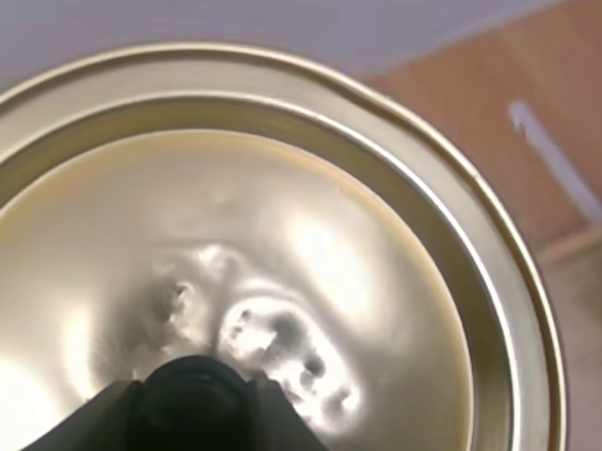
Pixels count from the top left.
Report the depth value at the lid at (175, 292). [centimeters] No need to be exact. 16 centimeters
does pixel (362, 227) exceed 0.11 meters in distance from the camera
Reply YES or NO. YES
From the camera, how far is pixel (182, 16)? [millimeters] 381 millimeters
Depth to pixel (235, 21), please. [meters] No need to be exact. 0.38 meters
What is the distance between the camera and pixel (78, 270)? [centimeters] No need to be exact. 15 centimeters
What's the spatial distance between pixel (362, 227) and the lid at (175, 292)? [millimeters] 56 millimeters
